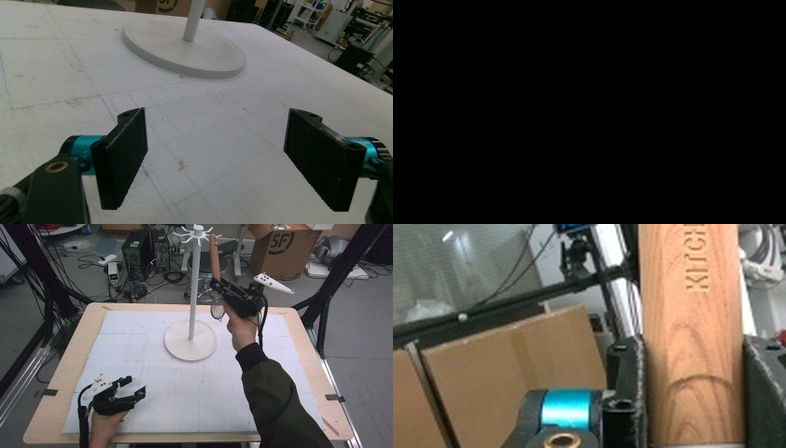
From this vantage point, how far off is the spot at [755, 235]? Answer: Its depth is about 2.78 meters.
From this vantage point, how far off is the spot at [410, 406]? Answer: Its depth is about 1.83 meters.
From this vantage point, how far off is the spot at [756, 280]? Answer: Its depth is about 2.67 meters.
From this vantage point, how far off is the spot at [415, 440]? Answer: Its depth is about 1.83 meters.
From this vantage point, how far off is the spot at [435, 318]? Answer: Its depth is about 1.17 meters.
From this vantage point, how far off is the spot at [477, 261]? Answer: Its depth is about 3.16 meters.
